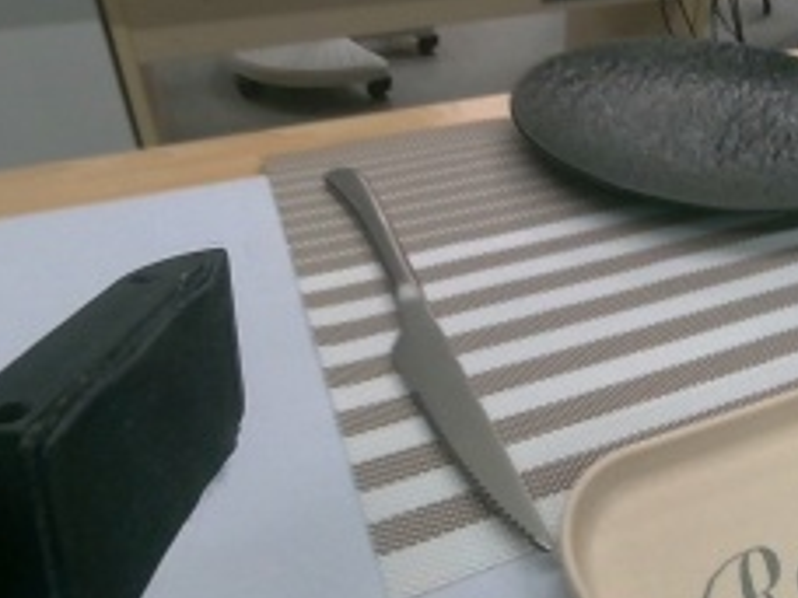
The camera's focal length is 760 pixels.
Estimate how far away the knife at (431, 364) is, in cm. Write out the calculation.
True size ~ 2.0 cm
Edge pixels: (405, 379), (454, 353)
Size in the image = sqrt((454 - 405)**2 + (379 - 353)**2) = 55 px
Depth = focal length * true size / size in the image = 760 * 2.0 / 55 = 27.6 cm
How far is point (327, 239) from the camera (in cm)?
33.6
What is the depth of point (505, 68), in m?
2.11
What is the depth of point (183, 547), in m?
0.21
